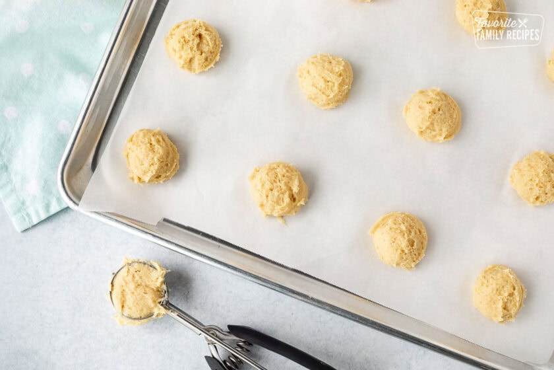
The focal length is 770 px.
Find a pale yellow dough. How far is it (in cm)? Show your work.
Location: (138, 291)
Opposite edges: (132, 324), (145, 260)
Size in pixels = √((145 − 132)² + (324 − 260)²) = 65 px
True size ≈ 4.5 cm
Distance from the camera = focal length × true size / size in pixels = 770 × 4.5 / 65 = 53.3 cm
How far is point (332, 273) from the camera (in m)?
0.51
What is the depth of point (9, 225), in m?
0.56
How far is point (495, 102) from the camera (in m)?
0.53
